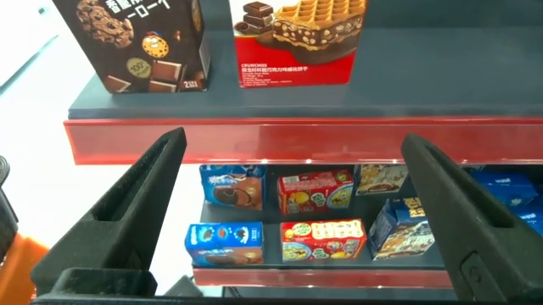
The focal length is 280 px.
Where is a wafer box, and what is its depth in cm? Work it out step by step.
Location: (297, 35)
Endpoints: (235, 44), (357, 44)
Span in pixels = 357 − 235 = 122 px
True span ≈ 10.9 cm
Depth = focal length × true span / span in pixels = 280 × 10.9 / 122 = 25.0 cm
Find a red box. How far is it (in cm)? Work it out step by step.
Location: (333, 238)
Endpoints: (282, 242), (366, 238)
Span in pixels = √((366 − 282)² + (242 − 238)²) = 84 px
True span ≈ 15.4 cm
Depth = focal length × true span / span in pixels = 280 × 15.4 / 84 = 51.3 cm
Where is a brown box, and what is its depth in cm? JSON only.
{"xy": [140, 36], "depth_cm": 25.0}
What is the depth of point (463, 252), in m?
0.084
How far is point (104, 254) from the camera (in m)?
0.069
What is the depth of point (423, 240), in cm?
49.7
